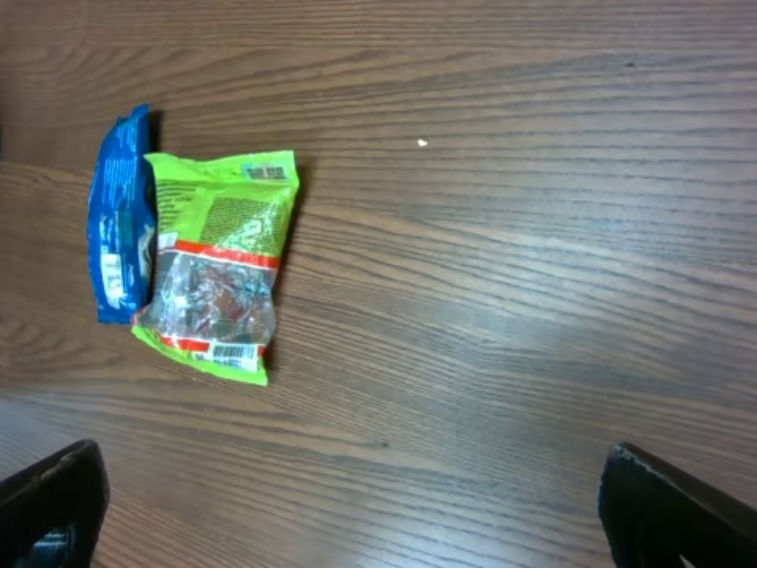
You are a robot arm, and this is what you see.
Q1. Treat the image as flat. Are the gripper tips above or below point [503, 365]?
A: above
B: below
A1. B

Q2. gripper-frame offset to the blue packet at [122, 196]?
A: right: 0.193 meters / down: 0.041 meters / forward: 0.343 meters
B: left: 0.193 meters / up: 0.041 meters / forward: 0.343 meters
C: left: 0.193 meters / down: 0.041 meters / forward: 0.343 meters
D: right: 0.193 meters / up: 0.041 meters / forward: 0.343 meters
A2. C

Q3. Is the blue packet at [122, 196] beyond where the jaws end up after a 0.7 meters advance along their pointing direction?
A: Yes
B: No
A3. B

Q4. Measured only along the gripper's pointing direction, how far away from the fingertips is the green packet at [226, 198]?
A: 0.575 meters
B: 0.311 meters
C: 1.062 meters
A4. B

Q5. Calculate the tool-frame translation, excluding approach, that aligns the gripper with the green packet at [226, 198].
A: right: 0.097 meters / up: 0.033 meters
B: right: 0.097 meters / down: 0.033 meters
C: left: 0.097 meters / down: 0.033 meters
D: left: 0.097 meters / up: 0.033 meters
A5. C

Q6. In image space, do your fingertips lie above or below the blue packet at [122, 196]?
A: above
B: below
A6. B

